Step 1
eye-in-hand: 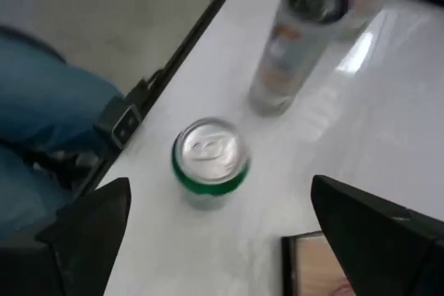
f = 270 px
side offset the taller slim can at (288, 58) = right 7.5 cm
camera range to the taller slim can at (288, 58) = 25.0 cm
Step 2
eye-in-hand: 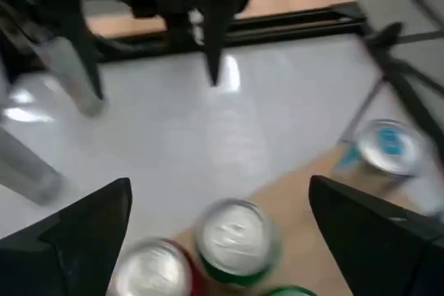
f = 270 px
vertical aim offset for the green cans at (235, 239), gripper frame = down 7.6 cm
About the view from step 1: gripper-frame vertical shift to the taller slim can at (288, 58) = up 4.7 cm
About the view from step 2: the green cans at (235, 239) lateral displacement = right 1.7 cm
